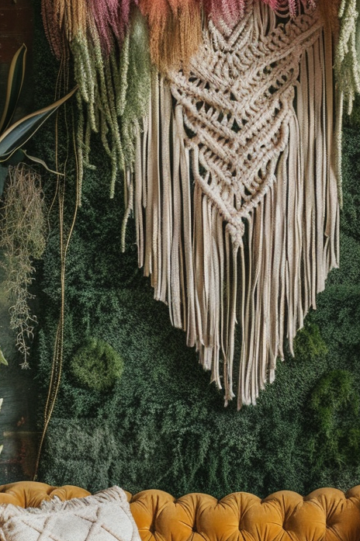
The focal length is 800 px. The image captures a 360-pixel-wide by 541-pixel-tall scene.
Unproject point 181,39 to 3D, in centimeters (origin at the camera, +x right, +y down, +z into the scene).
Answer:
(1, -76, 276)

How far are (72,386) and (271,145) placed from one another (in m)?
1.09

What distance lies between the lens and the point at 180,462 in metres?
2.75

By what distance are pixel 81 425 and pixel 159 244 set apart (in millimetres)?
696

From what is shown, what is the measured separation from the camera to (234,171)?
2.83 meters

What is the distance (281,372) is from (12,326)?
0.97m

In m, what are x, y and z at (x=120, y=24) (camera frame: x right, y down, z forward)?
(-0.19, -0.81, 2.76)

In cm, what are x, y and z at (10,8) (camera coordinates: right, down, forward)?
(-61, -94, 306)

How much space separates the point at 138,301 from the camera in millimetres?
2857

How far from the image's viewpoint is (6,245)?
291 cm

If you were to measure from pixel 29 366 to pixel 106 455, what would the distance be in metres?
0.43

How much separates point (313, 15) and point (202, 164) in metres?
0.63

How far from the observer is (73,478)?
2786 mm

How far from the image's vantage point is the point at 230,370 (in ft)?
9.12

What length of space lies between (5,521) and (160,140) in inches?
54.5

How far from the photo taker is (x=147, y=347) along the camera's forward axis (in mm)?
2839

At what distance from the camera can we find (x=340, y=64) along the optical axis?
2.74 m

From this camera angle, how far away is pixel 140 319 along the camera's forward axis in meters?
2.85
